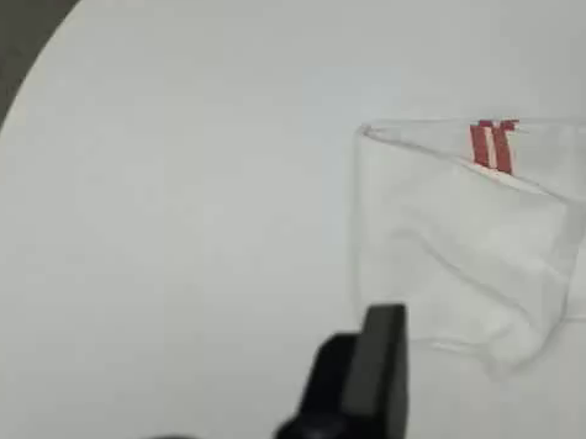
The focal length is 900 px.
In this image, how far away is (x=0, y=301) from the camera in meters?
0.768

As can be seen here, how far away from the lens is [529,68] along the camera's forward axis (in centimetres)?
54.5

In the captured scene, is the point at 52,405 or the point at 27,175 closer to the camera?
the point at 27,175

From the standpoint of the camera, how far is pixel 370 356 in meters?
0.134

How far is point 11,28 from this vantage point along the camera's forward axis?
1528 mm

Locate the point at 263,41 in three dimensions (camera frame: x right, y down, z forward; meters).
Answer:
(-0.017, -0.115, 0.604)

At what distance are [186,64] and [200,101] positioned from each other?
0.026 meters

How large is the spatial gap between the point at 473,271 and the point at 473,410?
11.6 cm

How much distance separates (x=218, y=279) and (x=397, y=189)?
161mm

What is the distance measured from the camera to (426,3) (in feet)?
1.817

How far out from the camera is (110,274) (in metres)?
0.723

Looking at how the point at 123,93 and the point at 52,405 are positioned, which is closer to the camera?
the point at 123,93

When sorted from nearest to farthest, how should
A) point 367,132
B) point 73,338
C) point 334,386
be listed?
point 334,386, point 367,132, point 73,338

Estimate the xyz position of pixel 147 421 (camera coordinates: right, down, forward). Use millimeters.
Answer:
(-114, 164, 771)

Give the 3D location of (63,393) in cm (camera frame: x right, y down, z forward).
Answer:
(-18.1, 14.2, 78.8)

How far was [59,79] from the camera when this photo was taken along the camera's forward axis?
26.25 inches

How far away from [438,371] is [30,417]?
35.5cm

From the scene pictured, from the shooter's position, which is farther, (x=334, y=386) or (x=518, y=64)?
(x=518, y=64)

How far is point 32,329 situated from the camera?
0.770 metres

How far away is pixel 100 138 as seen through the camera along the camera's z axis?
67.6cm

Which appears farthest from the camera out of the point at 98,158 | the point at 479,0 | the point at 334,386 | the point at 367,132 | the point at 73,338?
the point at 73,338

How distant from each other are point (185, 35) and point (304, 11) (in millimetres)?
85

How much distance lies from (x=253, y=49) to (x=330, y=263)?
0.157 meters
